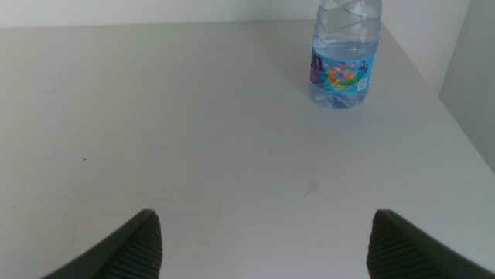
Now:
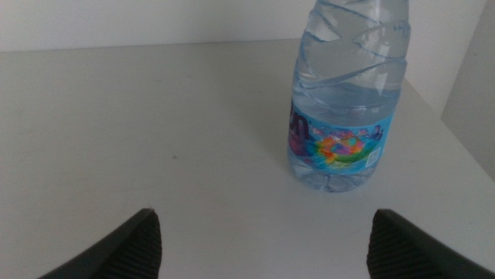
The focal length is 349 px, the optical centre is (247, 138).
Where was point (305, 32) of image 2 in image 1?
[320, 6]
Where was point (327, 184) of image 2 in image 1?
[334, 103]
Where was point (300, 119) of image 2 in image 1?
[317, 58]
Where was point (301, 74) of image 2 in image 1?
[317, 30]
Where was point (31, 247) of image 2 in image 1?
[157, 129]
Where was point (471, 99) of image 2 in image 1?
[463, 67]
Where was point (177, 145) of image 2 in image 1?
[237, 83]
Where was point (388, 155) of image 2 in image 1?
[379, 91]
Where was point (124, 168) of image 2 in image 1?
[205, 95]
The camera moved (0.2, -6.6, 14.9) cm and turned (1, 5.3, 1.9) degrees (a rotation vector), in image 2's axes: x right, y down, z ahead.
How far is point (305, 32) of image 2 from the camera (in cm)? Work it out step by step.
In image 1: (320, 6)
Lens distortion: small
Without the rotation = (320, 6) rotated by (-1, -5.3, -1.9) degrees = (282, 13)
Disparity in x = 282 - 305 = -23 px
Pixels from centre = 282 - 247 = 35 px
Depth = (focal length * move right - pixels from centre * move ahead) / disparity = (349 * 0.2 - 35 * 14.9) / (-23) = (69.8 - 521.5) / (-23) = -451.7 / (-23) = 19.6 cm
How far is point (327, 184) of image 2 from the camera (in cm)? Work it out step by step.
In image 1: (334, 103)
Lens distortion: small
Without the rotation = (334, 103) rotated by (-1, -5.3, -1.9) degrees = (299, 107)
Disparity in y = 107 - 184 = -77 px
Pixels from centre = 107 - 138 = -31 px
Depth = (focal length * move down - pixels from centre * move ahead) / disparity = (349 * (-6.6) - (-31) * 14.9) / (-77) = (-2303.4 - (-461.9)) / (-77) = -1841.5 / (-77) = 23.9 cm
